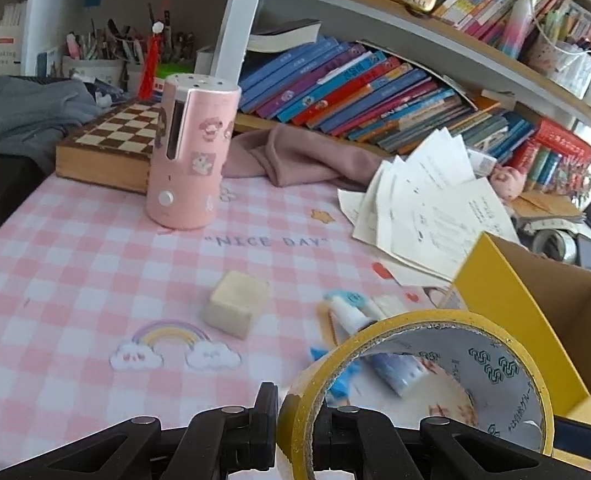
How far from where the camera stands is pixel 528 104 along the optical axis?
936mm

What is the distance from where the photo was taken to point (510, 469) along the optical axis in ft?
0.221

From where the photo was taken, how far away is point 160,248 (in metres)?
0.420

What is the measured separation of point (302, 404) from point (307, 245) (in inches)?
15.99

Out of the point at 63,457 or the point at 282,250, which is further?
the point at 282,250

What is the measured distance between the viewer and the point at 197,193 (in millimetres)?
438

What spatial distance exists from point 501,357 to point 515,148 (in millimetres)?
866

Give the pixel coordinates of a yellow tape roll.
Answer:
(426, 380)

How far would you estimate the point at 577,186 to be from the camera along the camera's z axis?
80.3cm

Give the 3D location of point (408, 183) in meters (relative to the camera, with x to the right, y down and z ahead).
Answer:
(0.193, -0.100, 0.684)

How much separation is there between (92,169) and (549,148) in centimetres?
95.5

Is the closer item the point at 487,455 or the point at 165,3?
the point at 487,455

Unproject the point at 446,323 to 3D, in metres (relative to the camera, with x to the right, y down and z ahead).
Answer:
(0.045, 0.024, 0.115)

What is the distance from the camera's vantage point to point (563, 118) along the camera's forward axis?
97.9cm

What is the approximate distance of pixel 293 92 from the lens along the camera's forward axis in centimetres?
74.7

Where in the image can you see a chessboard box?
(107, 144)

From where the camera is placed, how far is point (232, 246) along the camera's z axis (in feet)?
1.502

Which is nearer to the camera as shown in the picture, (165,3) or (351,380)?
(351,380)

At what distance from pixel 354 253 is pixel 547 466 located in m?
0.461
